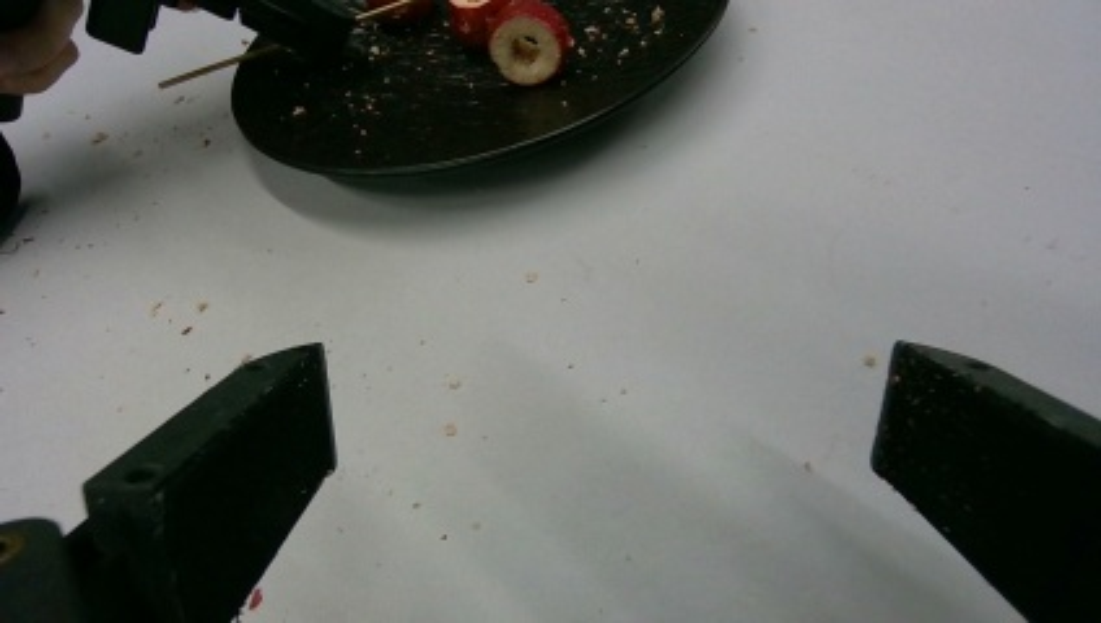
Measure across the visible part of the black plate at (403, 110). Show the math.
Physical span ≈ 17.2 cm
Opposite edges: (242, 127), (708, 34)
Span in the image = √((708 − 242)² + (127 − 34)²) = 475 px
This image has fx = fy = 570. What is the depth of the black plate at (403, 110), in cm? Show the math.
Depth = focal length × physical span ÷ span in the image = 570 × 17.2 ÷ 475 = 20.6 cm
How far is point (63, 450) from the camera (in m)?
0.164
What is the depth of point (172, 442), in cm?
6.3
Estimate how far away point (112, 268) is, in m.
0.212
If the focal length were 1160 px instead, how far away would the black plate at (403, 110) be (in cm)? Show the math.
Depth = focal length × physical span ÷ span in the image = 1160 × 17.2 ÷ 475 = 42.0 cm
